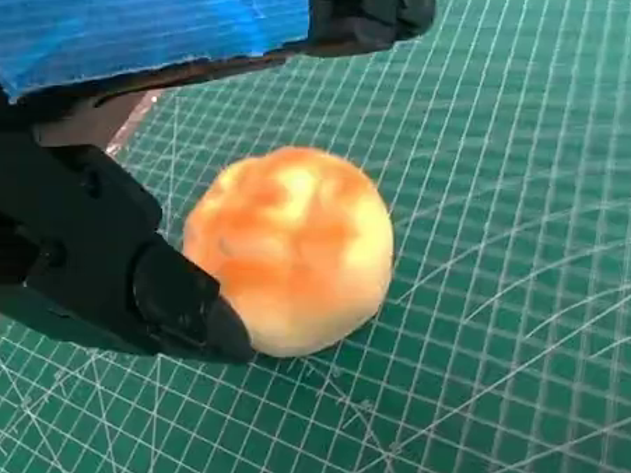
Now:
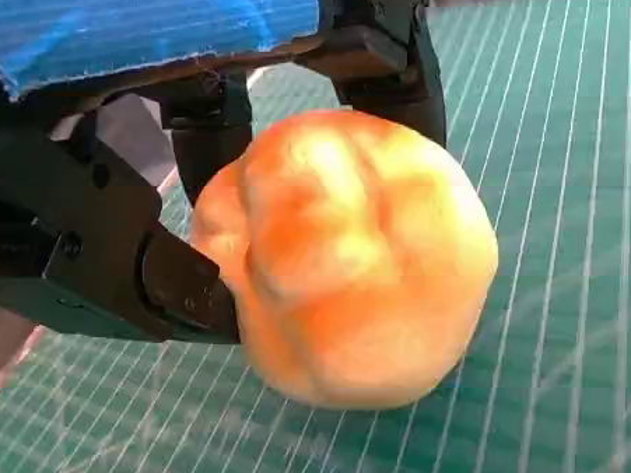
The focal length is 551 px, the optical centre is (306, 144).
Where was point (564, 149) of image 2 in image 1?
[513, 117]
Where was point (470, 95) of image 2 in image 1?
[441, 46]
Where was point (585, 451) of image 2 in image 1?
[492, 367]
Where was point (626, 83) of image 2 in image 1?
[574, 58]
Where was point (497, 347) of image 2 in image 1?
[441, 287]
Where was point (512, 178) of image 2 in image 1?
[468, 140]
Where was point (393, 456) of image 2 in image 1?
[360, 362]
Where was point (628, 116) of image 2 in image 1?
[569, 94]
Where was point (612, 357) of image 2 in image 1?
[520, 303]
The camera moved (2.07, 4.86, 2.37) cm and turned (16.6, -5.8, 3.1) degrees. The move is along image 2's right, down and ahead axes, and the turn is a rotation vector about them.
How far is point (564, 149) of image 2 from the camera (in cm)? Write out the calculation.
Same point in image 1: (513, 117)
Lens distortion: small
Without the rotation = (513, 117) rotated by (-16.6, 5.8, -3.1) degrees = (589, 268)
Shift in y = 268 - 149 = 119 px
Pixels from centre = 268 - 144 = 124 px
Depth = (focal length * move down - pixels from centre * move ahead) / shift = (551 * 4.86 - 124 * 2.37) / 119 = (2677.86 - 293.88) / 119 = 2383.98 / 119 = 20.0 cm
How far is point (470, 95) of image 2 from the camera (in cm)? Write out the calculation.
Same point in image 1: (441, 46)
Lens distortion: small
Without the rotation = (441, 46) rotated by (-16.6, 5.8, -3.1) degrees = (499, 198)
Shift in y = 198 - 95 = 103 px
Pixels from centre = 198 - 144 = 54 px
Depth = (focal length * move down - pixels from centre * move ahead) / shift = (551 * 4.86 - 54 * 2.37) / 103 = (2677.86 - 127.98) / 103 = 2549.88 / 103 = 24.8 cm
